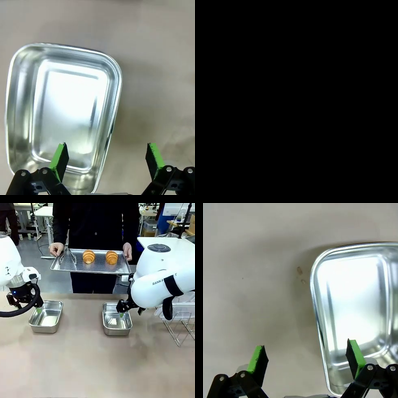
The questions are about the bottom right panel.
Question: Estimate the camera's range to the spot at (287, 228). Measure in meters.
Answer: 0.164 meters

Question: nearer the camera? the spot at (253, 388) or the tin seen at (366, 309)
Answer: the spot at (253, 388)

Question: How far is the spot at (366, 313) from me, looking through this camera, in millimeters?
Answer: 197 millimeters

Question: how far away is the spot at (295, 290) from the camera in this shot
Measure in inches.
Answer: 7.2 inches

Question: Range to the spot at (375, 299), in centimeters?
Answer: 19.2 centimeters

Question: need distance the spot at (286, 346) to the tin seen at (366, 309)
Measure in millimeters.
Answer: 127 millimeters

